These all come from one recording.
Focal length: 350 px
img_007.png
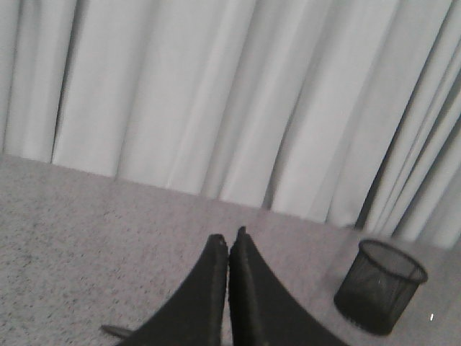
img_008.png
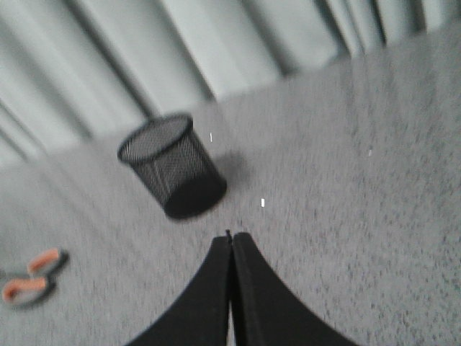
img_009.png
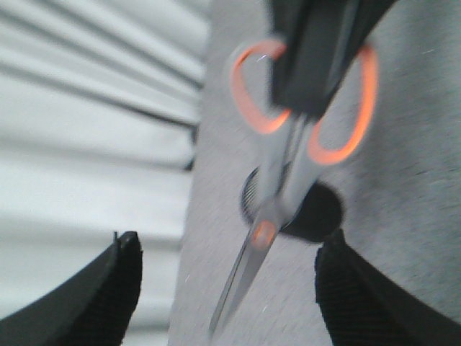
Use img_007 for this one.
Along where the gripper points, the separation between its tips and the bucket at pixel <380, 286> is 267 millimeters.
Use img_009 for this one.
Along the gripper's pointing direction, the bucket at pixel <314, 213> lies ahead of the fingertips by 273 millimeters.
